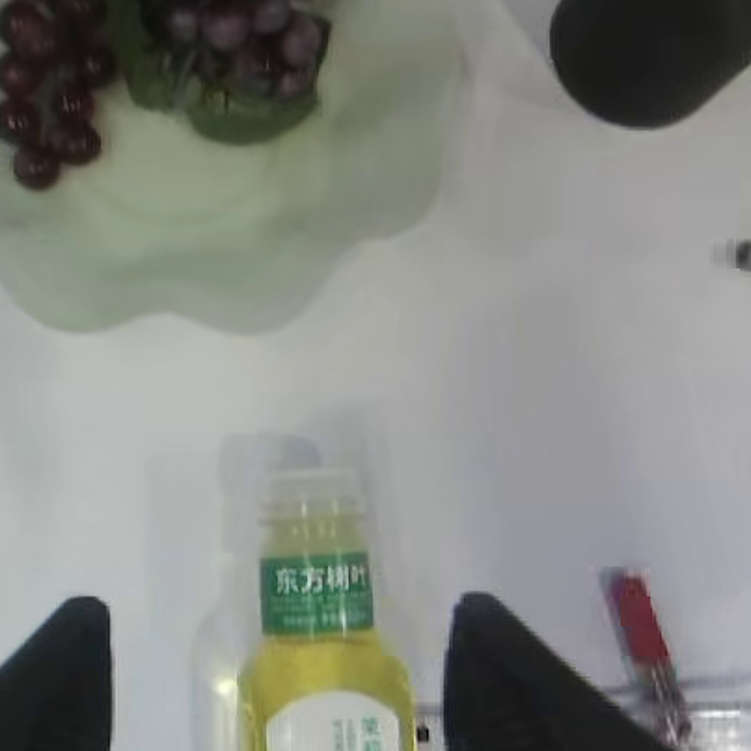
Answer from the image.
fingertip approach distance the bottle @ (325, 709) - 147 mm.
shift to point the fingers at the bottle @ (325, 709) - 17 mm right, then 125 mm down.
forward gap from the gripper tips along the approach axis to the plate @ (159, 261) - 277 mm.
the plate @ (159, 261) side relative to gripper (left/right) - Left.
